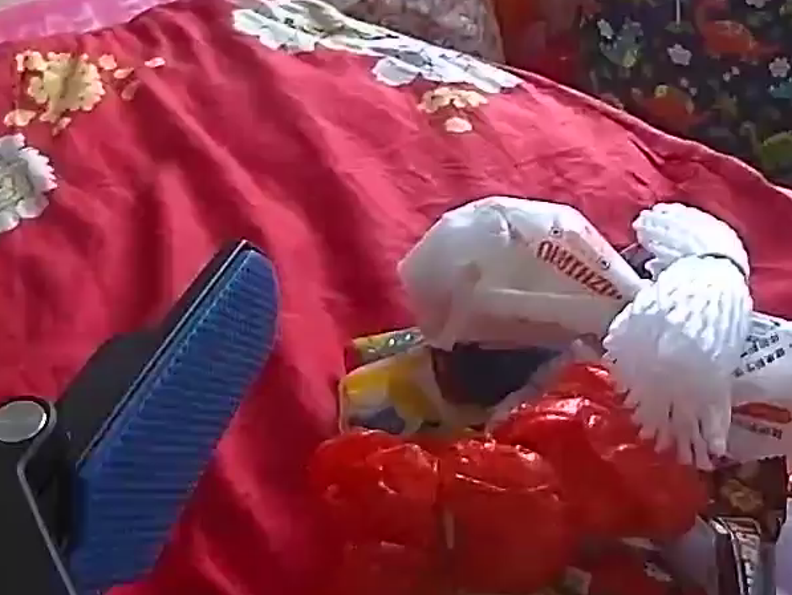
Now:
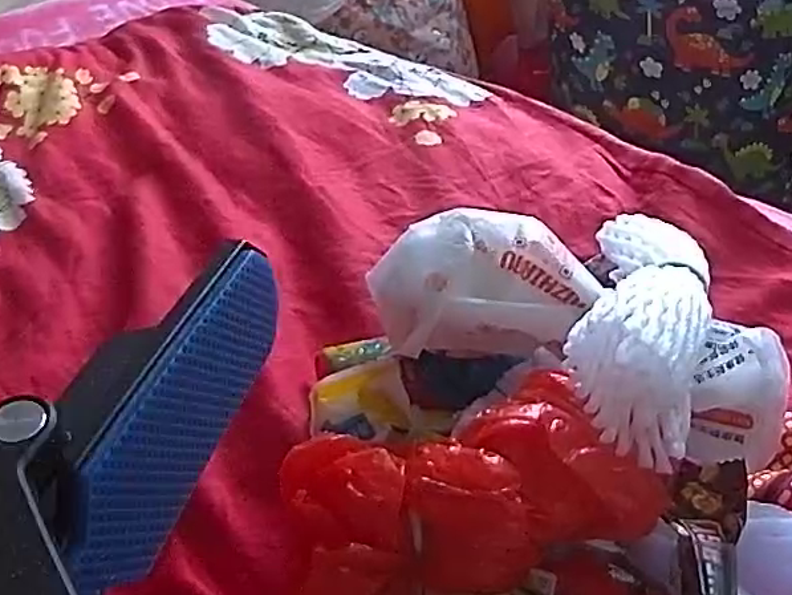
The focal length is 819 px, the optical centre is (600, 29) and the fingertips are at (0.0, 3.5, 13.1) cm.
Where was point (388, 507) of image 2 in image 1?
[420, 504]
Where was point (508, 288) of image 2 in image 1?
[544, 279]
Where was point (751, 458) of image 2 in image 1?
[791, 455]
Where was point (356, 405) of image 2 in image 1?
[386, 398]
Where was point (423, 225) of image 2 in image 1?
[457, 213]
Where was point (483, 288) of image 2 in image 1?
[519, 279]
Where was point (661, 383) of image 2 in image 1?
[702, 377]
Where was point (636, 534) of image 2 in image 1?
[673, 532]
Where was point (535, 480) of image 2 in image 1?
[572, 476]
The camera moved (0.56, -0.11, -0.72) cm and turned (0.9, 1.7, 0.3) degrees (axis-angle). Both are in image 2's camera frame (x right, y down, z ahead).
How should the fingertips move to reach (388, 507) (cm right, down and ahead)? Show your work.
Same point in image 1: (420, 504)
Lens distortion: too large to triangulate
Depth by eye ~ 20.3 cm
Right of the camera ~ -6.2 cm
Down from the camera ~ 13.9 cm
Offset = (right, down, depth) - fingertips = (-6.2, 13.9, 20.3) - (0.0, 3.5, 13.1) = (-6.2, 10.4, 7.2) cm
Between the fingers? no
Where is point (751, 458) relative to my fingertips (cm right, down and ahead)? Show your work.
Same point in image 1: (791, 455)
Lens distortion: too large to triangulate
Depth by eye ~ 27.2 cm
Right of the camera ~ 5.6 cm
Down from the camera ~ 16.1 cm
Offset = (right, down, depth) - fingertips = (5.6, 16.1, 27.2) - (0.0, 3.5, 13.1) = (5.6, 12.6, 14.1) cm
Between the fingers? no
